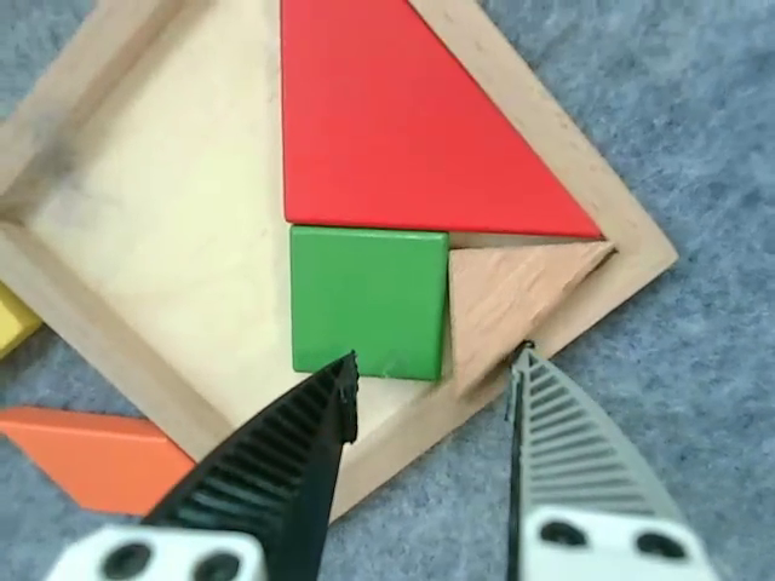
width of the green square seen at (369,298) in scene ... 3.6 cm
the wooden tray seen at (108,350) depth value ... 13.7 cm
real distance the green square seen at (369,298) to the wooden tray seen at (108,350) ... 6.8 cm
